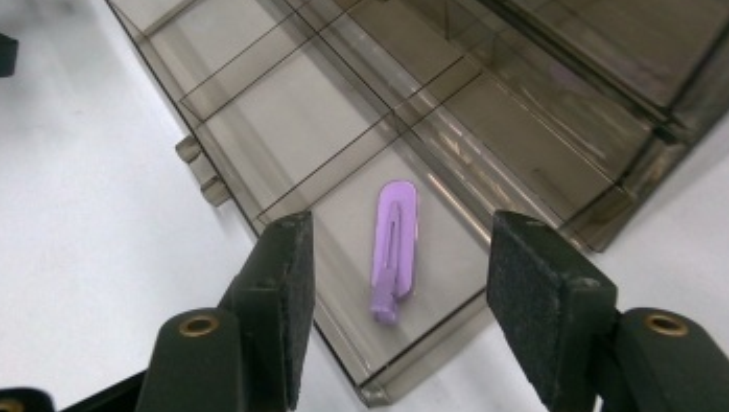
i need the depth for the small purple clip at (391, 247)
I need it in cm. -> 16.3 cm.
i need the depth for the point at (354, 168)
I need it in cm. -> 18.4 cm.
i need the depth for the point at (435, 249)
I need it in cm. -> 16.5 cm.
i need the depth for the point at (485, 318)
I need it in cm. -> 15.2 cm.
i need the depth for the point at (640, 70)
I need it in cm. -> 9.0 cm.
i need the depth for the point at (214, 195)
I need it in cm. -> 17.5 cm.
